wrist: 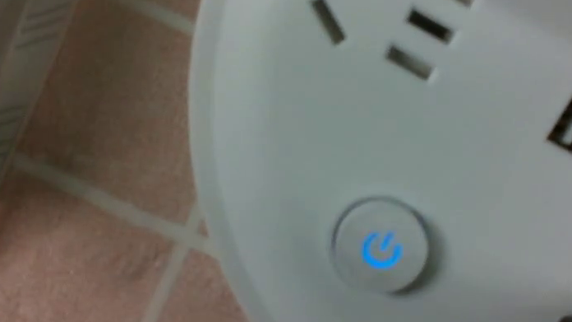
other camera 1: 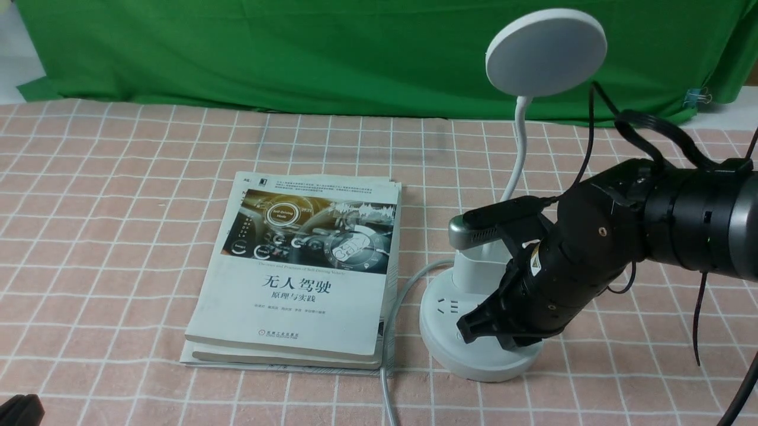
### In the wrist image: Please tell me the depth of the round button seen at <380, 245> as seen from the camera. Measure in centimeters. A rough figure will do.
12

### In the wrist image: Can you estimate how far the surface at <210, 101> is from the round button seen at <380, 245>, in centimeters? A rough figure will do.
4

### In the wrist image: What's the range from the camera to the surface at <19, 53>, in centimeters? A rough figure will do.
15

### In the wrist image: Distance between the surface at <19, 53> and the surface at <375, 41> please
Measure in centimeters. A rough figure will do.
7

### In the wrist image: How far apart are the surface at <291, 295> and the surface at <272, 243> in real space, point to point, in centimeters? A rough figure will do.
1

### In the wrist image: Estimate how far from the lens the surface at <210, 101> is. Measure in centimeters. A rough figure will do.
12

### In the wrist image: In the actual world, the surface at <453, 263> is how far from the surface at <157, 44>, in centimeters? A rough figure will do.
7

